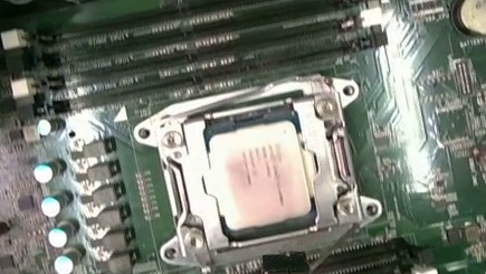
**Question:** Is the chip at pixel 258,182 thinner than 90mm in width? True or false?
**Answer:** True

**Question:** The spot occupied by the chip at pixel 258,182 is where the silver cpu cover at pixel 256,160 needs to end up; what move in the camera's left/right, up/down and forward/back directions gets it there? [mm] Use signs: + is right and up and forward.
**Answer:** (+1, -10, +0)

